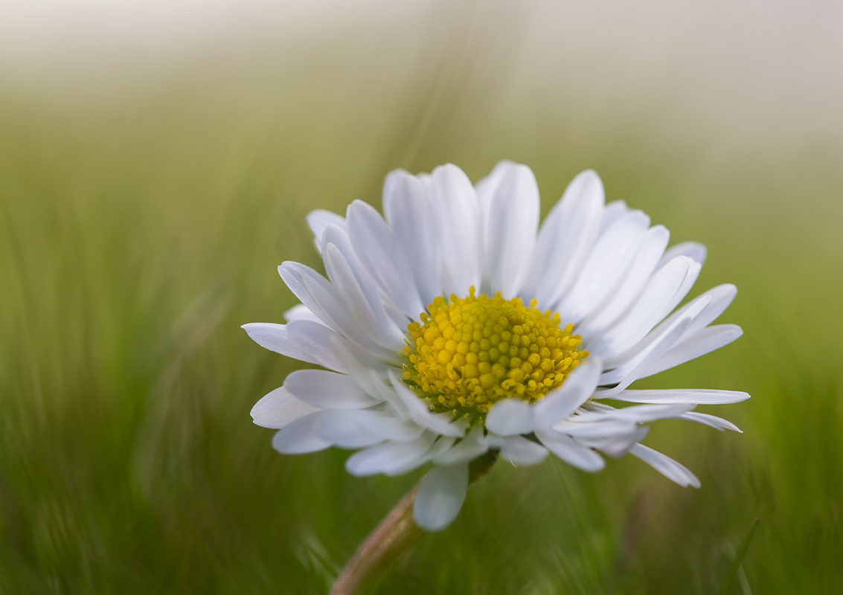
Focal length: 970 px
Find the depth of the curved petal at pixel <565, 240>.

It's roughly 5.1 centimeters from the lens.

